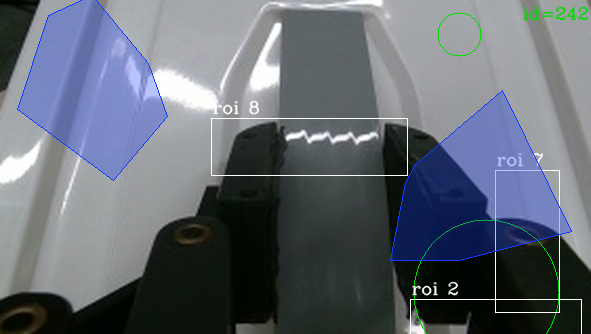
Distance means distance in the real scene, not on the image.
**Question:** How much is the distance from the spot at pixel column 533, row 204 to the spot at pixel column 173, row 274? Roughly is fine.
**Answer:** 97 mm.

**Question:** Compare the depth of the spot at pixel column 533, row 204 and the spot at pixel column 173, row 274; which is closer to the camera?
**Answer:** The spot at pixel column 173, row 274.

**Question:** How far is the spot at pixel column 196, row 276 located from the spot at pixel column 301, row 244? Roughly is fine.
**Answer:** 33 mm.

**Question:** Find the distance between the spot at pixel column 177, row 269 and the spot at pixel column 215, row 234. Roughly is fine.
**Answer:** 9 mm.

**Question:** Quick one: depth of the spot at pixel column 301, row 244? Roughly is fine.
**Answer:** 93 mm.

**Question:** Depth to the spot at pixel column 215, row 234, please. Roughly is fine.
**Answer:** 72 mm.

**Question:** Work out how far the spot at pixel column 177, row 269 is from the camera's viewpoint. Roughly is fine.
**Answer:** 64 mm.

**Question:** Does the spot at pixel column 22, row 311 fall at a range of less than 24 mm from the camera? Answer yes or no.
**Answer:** No.

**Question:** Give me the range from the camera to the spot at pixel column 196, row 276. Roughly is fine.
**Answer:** 63 mm.

